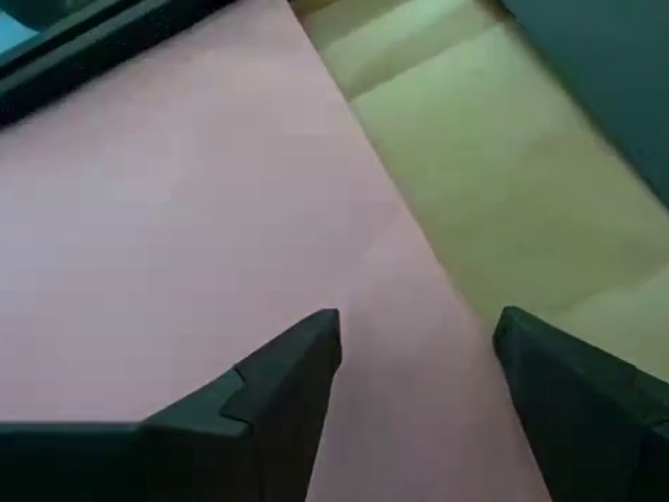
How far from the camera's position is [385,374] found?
0.112 metres

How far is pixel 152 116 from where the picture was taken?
168 millimetres

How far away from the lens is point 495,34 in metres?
0.138

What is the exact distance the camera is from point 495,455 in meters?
0.098

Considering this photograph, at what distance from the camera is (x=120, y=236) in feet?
0.508

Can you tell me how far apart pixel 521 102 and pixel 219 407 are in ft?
0.380

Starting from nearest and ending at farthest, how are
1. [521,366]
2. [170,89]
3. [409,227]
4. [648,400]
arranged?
[648,400]
[521,366]
[409,227]
[170,89]

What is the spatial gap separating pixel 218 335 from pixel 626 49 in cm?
14.4

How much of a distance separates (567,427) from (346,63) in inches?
4.97

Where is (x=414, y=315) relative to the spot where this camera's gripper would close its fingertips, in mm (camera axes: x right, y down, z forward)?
(1, -3, 6)

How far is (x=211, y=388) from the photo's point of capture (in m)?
0.069

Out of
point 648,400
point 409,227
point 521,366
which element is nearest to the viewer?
point 648,400

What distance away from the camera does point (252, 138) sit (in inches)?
6.00

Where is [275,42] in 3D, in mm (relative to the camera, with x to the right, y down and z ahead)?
(-21, -74, 163)

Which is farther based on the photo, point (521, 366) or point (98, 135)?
point (98, 135)

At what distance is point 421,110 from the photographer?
0.447 ft

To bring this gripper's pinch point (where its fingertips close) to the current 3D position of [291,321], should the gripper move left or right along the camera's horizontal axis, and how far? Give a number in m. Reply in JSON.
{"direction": "left", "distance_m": 0.031}

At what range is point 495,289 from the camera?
11.2cm

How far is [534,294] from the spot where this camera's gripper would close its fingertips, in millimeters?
32

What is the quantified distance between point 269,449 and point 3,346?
0.432 ft

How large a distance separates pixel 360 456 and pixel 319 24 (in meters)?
0.140

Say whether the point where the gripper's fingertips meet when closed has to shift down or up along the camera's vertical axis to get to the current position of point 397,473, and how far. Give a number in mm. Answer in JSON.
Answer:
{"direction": "down", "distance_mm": 32}

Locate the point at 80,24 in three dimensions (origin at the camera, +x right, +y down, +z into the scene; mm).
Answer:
(-96, -86, 179)

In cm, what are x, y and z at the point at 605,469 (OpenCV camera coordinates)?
(4.0, 3.2, 6.2)

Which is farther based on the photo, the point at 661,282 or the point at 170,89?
the point at 170,89

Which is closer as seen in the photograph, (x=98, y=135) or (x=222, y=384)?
(x=222, y=384)

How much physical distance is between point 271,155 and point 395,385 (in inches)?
3.24
